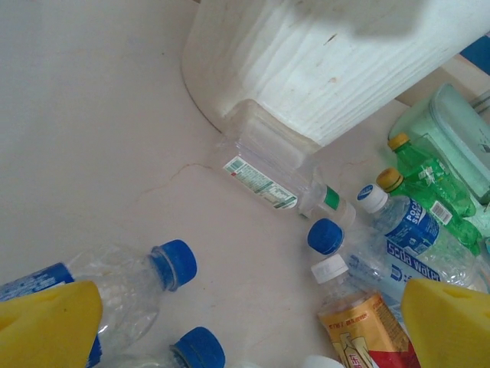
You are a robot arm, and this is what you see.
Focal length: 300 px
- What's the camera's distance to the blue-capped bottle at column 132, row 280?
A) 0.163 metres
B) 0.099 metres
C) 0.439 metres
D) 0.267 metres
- A) 0.163 metres
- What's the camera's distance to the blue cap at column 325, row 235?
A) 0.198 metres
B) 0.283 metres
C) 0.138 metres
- B) 0.283 metres
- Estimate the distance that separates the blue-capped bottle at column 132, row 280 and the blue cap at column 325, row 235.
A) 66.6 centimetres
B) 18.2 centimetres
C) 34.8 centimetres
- B) 18.2 centimetres
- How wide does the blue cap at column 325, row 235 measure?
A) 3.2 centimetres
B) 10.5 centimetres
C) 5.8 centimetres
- A) 3.2 centimetres
